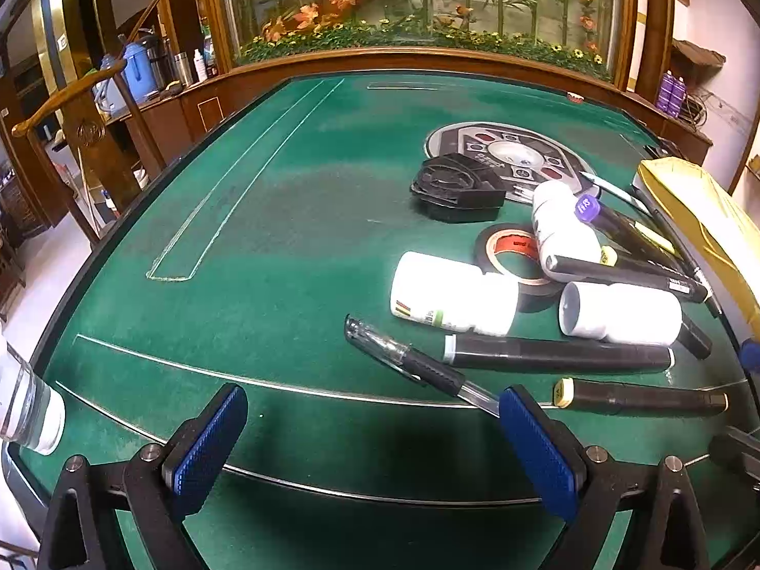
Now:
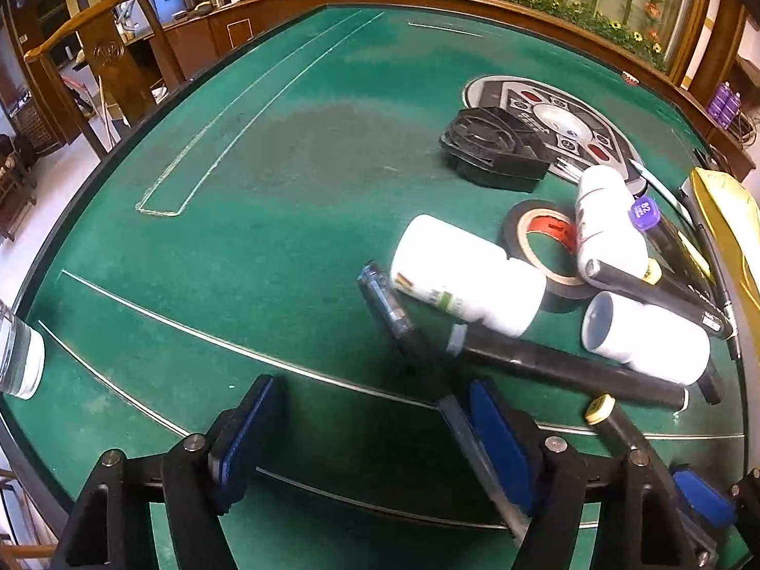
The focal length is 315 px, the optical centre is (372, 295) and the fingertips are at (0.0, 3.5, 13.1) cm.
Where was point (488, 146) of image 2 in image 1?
[452, 187]
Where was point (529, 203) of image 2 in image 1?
[493, 227]
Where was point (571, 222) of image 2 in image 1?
[531, 235]
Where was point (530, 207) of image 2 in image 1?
[494, 230]
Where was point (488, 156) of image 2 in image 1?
[452, 196]
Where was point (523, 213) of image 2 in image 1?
[489, 237]
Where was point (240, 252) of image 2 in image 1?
[258, 303]
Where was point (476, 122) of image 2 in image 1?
[438, 169]
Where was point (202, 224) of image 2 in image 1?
[216, 284]
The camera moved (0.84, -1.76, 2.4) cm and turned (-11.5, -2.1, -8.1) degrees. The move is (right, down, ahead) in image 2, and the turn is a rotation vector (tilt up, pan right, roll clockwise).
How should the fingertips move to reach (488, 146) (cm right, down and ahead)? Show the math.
In image 1: (452, 187)
Lens distortion: too large to triangulate
Depth: about 15.0 cm
Right of the camera: about 6.3 cm
Down from the camera: about -8.1 cm
From the fingertips = (right, down, depth) - fingertips = (6.3, -8.1, 15.0) - (0.0, 3.5, 13.1) = (6.3, -11.6, 1.9) cm
Would the fingertips close on that exact spot? no
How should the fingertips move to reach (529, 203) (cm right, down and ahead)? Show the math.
In image 1: (493, 227)
Lens distortion: too large to triangulate
Depth: about 14.6 cm
Right of the camera: about 8.3 cm
Down from the camera: about -4.9 cm
From the fingertips = (right, down, depth) - fingertips = (8.3, -4.9, 14.6) - (0.0, 3.5, 13.1) = (8.3, -8.4, 1.5) cm
Would the fingertips close on that exact spot? no
